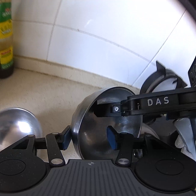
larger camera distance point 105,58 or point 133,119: point 105,58
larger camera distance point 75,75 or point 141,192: point 75,75
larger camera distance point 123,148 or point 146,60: point 146,60
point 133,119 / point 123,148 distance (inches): 3.8
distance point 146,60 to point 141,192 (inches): 14.8
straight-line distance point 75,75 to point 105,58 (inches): 4.4
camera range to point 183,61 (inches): 13.0
